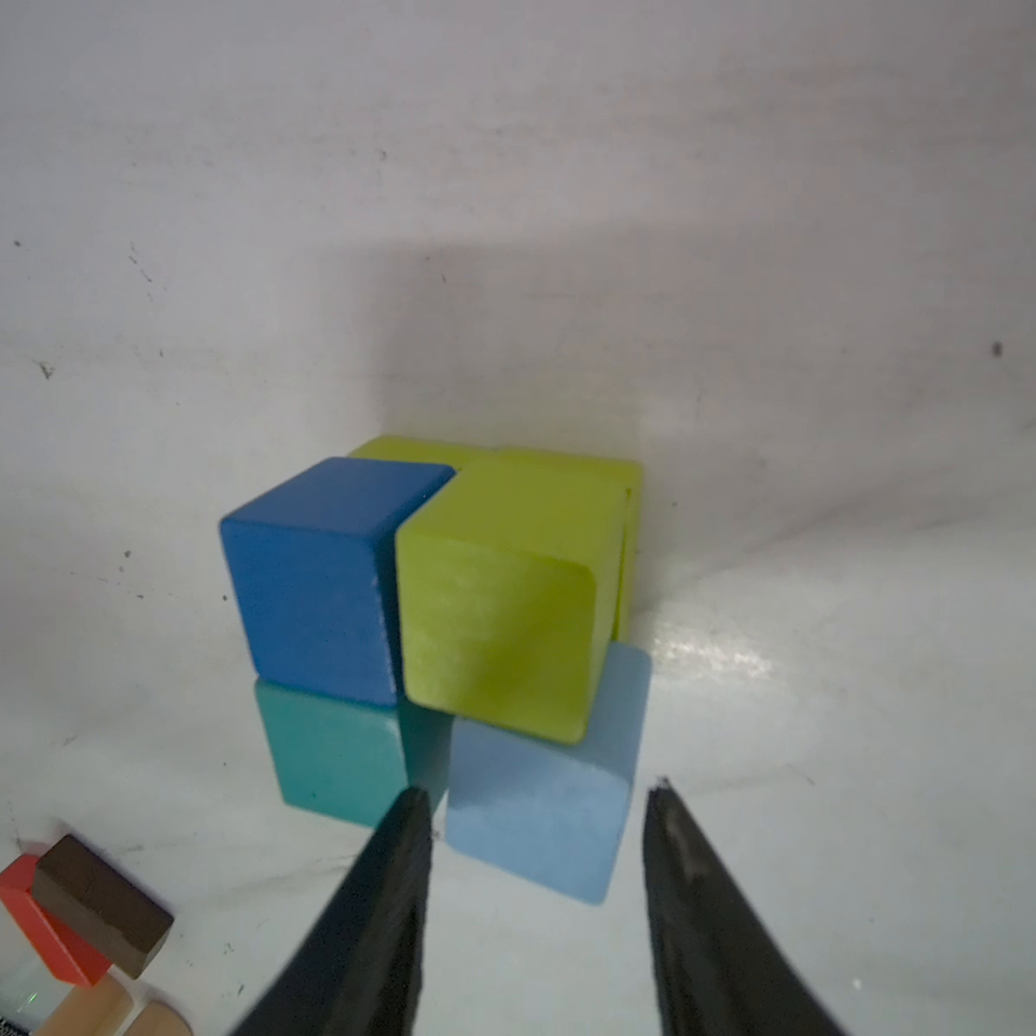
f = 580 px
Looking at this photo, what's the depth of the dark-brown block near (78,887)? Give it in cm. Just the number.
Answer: 24.5
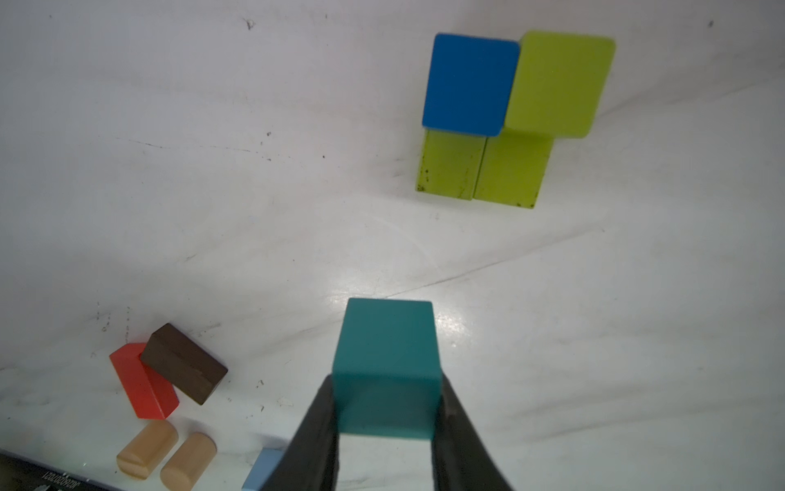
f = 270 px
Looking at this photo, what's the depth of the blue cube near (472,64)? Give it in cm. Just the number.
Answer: 9.7
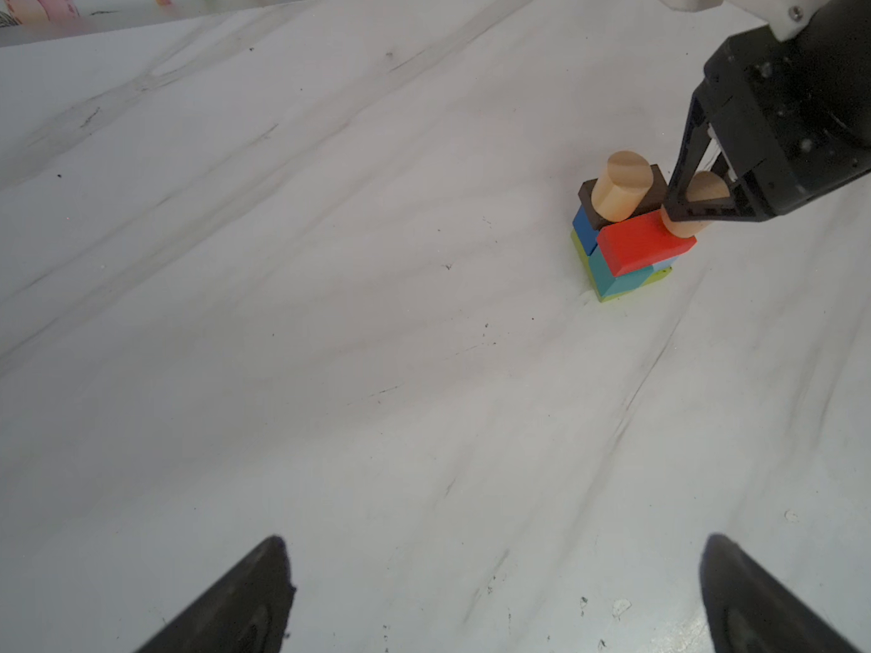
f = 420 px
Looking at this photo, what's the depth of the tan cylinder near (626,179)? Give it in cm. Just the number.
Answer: 25.9
